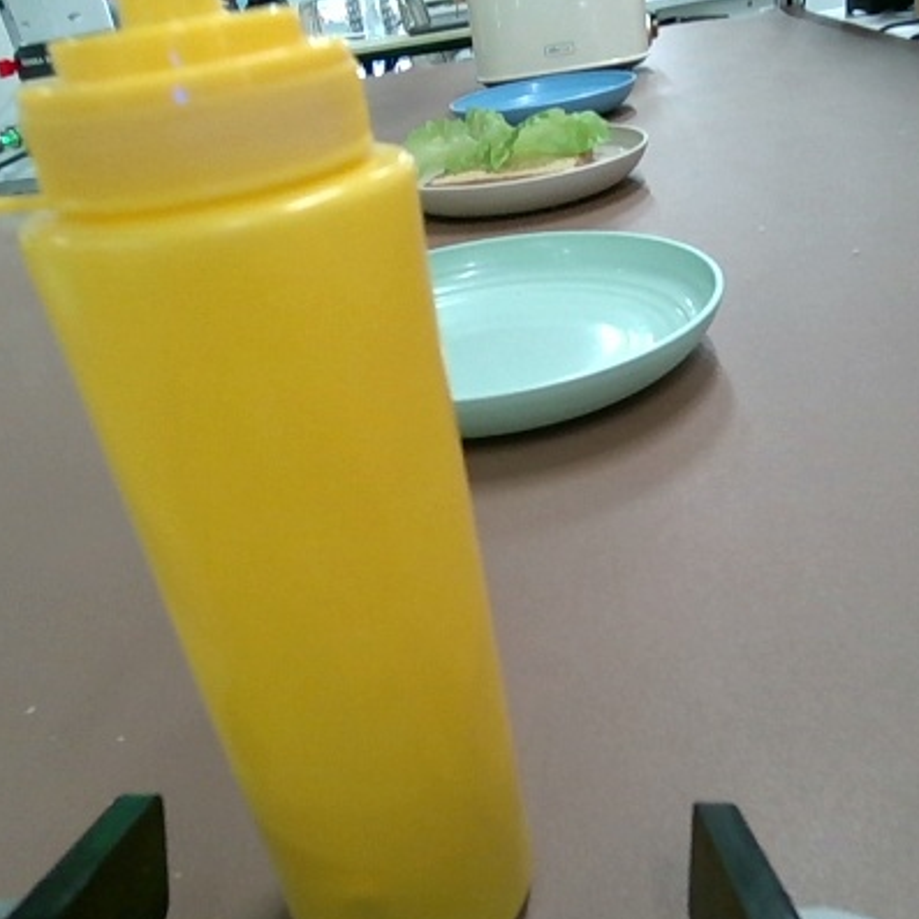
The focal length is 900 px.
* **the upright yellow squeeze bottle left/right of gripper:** left
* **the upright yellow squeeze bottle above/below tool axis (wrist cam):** 6.7 cm up
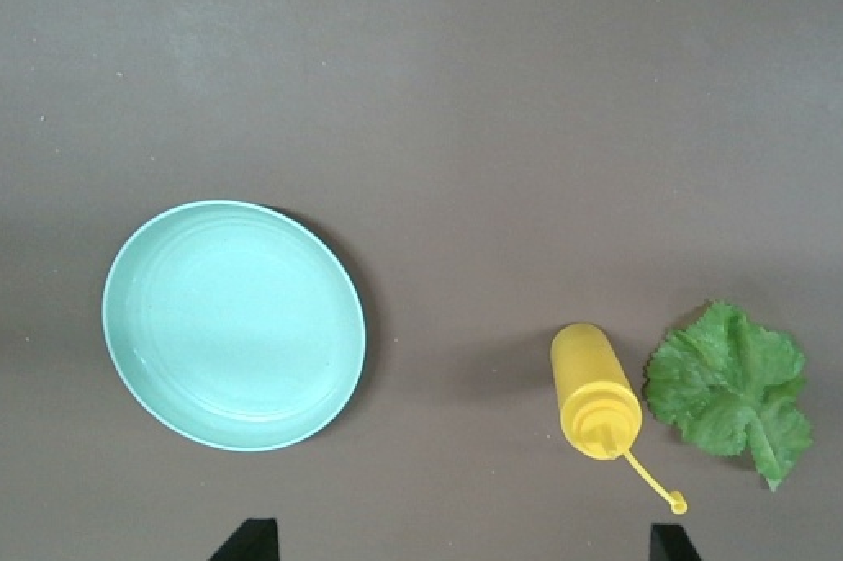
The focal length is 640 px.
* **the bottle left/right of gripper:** right
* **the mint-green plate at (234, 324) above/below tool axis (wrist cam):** 0.7 cm up
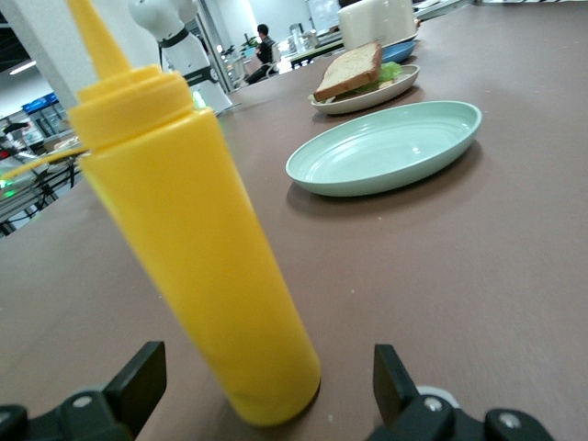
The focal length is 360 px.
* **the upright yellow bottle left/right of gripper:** left
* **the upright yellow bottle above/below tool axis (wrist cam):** 6.0 cm up
